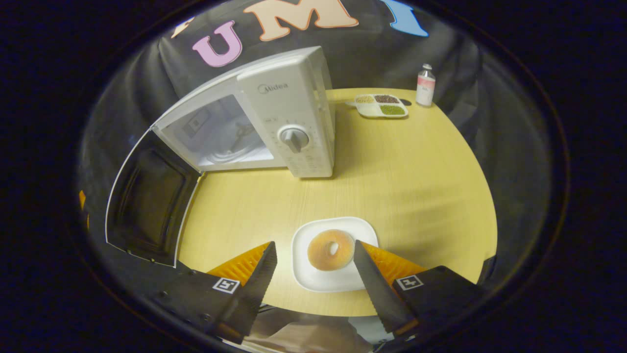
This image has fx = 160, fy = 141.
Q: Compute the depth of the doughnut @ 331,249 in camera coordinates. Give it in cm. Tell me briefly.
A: It's roughly 20.9 cm from the lens.
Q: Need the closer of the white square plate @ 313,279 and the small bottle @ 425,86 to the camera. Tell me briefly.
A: It looks like the white square plate is nearer.
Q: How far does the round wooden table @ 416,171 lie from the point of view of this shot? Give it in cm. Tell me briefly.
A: The round wooden table @ 416,171 sits about 26.2 cm away.
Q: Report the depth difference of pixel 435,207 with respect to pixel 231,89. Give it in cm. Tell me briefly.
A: 5.3 cm more distance.
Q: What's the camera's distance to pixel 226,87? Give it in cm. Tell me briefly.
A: Looks like 15.5 cm.
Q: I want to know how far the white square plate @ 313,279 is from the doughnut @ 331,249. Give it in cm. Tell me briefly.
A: I get 6.4 cm.
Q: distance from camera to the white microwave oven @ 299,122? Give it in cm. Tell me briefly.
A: It's about 18.6 cm away.
